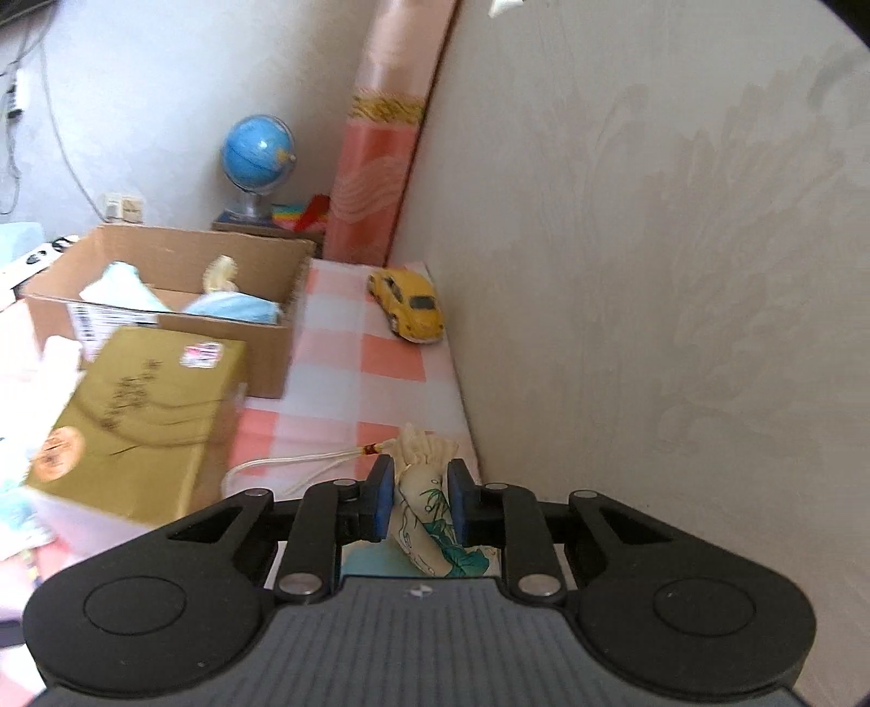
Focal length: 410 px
the yellow toy car est. width (meters)	0.051
greater camera distance (the globe, the yellow toy car)	globe
the globe @ 258,155 distance from the yellow toy car @ 406,295 (meters)	0.791
